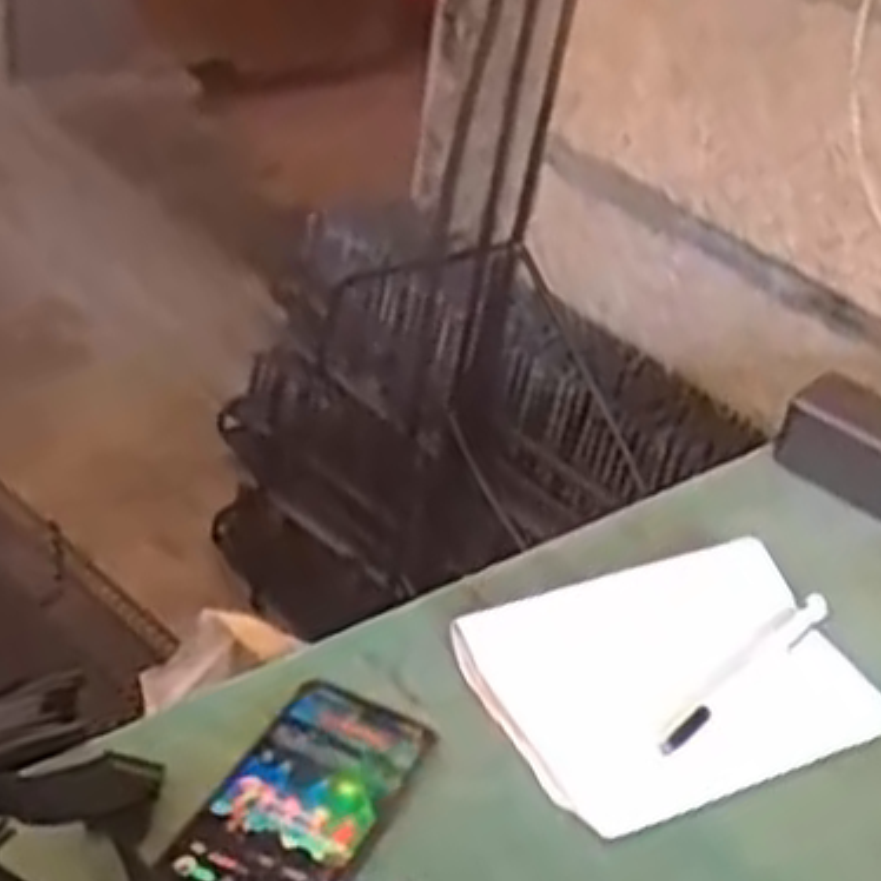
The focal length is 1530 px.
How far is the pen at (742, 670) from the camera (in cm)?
79.2
